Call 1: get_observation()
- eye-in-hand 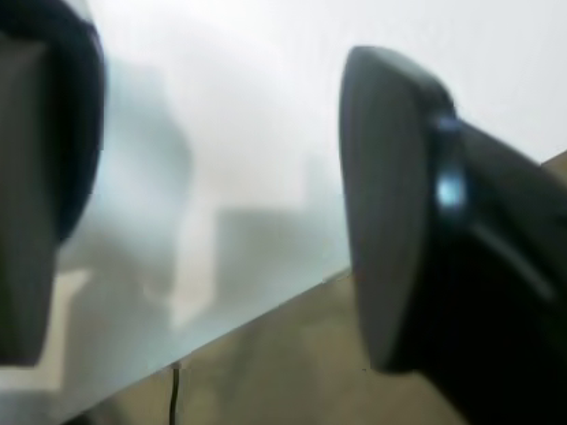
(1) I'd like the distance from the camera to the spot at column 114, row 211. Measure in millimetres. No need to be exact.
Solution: 241
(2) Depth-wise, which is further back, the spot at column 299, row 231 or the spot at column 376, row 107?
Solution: spot at column 299, row 231
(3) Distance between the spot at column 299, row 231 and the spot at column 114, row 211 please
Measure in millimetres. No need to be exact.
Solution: 64
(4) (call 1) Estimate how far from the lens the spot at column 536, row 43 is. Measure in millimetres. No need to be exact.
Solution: 267
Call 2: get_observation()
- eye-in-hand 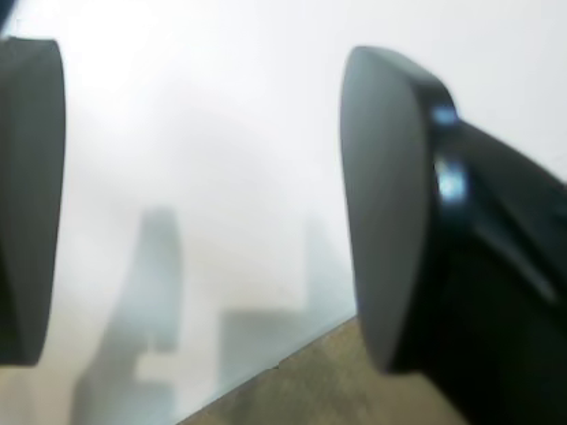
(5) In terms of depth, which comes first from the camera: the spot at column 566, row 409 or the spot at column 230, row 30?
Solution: spot at column 566, row 409
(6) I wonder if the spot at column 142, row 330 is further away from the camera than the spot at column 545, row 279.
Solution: Yes.
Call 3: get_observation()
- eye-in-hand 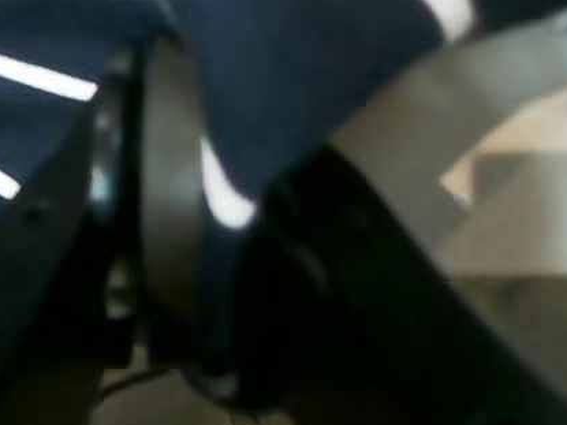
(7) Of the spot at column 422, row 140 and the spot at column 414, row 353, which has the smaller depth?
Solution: spot at column 414, row 353
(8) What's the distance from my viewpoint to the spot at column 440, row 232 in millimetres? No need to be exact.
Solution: 143
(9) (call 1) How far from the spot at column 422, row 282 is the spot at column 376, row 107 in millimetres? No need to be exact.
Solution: 28
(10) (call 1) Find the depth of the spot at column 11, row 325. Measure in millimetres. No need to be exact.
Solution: 94
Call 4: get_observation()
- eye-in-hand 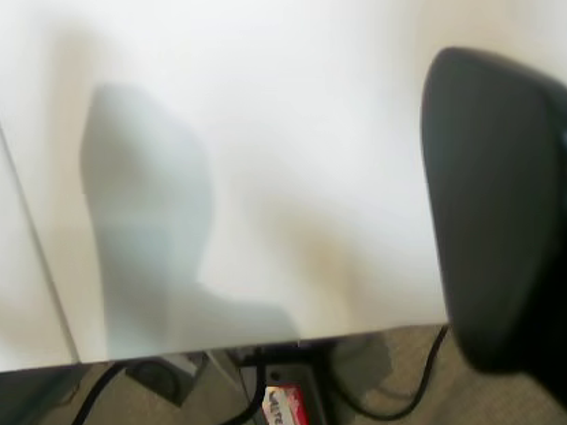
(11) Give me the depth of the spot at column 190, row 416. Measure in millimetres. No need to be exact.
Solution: 1104
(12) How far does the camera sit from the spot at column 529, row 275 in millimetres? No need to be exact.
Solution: 79
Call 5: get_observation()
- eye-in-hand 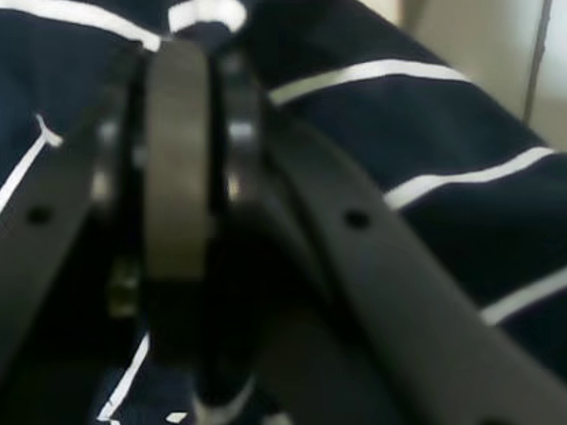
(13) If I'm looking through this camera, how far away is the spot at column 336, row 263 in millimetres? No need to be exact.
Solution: 78
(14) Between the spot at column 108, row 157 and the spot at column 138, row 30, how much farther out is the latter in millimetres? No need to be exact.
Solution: 51
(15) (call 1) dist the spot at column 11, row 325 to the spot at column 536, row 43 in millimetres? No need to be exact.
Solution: 224
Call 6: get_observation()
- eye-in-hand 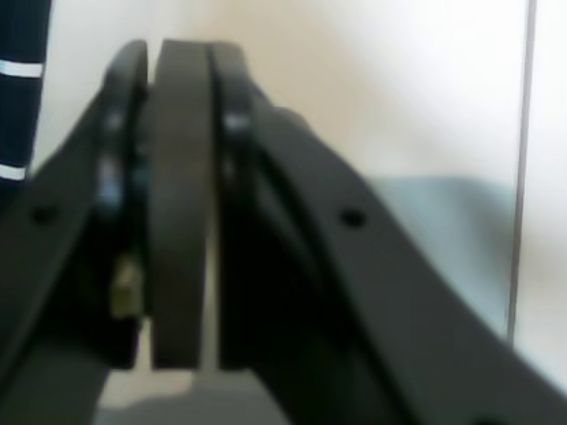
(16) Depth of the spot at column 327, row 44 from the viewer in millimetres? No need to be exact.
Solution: 165
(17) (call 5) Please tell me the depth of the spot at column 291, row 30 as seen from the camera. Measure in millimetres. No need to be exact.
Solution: 140
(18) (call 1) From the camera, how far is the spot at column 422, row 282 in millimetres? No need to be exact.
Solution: 90
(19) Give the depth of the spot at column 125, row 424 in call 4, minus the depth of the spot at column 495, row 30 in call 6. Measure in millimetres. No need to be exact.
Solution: 977
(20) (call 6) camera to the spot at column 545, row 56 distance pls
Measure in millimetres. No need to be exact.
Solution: 159
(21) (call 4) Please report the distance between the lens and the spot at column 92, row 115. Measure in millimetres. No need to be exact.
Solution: 152
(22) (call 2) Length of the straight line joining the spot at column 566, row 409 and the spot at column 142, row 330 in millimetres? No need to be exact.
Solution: 197
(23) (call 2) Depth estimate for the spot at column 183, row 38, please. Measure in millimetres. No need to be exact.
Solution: 254
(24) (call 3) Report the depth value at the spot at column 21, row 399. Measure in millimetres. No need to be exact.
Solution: 65
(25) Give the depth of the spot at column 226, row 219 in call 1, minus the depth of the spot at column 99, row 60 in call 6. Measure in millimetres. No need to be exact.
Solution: 78
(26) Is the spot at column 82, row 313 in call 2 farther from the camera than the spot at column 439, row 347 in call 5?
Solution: Yes.
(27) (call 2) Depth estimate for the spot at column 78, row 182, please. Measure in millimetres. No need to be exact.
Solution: 247
